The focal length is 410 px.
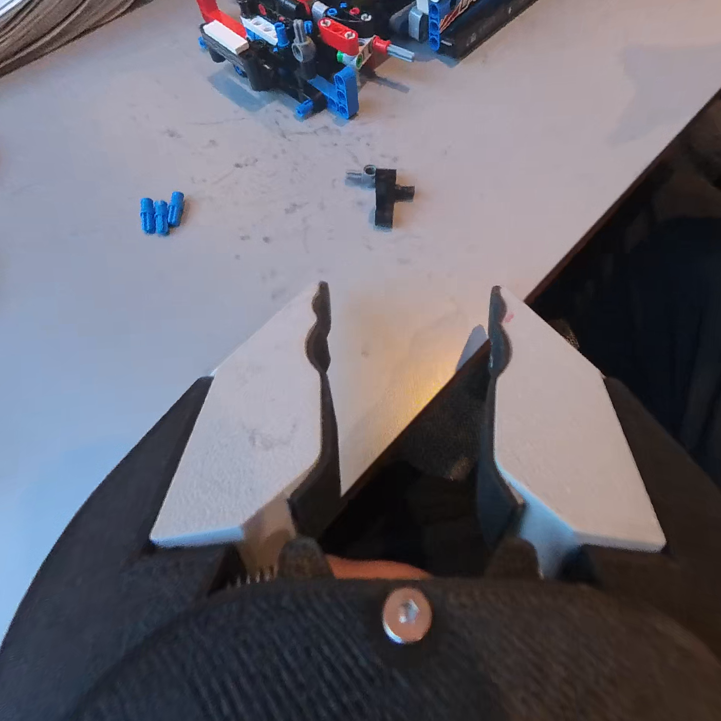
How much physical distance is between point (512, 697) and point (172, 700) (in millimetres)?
35

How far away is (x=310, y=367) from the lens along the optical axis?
97 millimetres

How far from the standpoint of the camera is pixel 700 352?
225 mm

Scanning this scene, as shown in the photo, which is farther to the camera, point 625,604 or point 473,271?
point 473,271

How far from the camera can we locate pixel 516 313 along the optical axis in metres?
0.109

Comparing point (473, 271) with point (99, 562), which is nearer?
point (99, 562)

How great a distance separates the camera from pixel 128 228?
0.193 m

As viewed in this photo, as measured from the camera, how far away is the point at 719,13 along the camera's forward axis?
0.218m

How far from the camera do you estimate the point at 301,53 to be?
18.1 centimetres

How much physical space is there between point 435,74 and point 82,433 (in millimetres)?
237

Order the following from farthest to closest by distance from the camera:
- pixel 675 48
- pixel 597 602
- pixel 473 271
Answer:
pixel 675 48, pixel 473 271, pixel 597 602

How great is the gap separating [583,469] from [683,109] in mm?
242

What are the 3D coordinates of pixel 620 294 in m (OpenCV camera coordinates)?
(0.168, -0.043, 0.245)

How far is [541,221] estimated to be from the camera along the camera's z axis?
178 mm

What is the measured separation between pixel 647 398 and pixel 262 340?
237 mm

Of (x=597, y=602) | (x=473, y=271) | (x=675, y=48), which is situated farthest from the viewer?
(x=675, y=48)

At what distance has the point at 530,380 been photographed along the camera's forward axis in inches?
3.44

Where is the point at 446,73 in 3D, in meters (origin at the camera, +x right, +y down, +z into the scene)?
(0.049, -0.163, 0.215)

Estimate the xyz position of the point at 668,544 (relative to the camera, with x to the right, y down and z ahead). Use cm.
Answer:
(4.6, 2.7, 5.8)

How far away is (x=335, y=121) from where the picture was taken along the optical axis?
0.681 ft

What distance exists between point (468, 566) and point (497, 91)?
0.231 meters

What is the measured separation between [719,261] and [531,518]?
0.286m
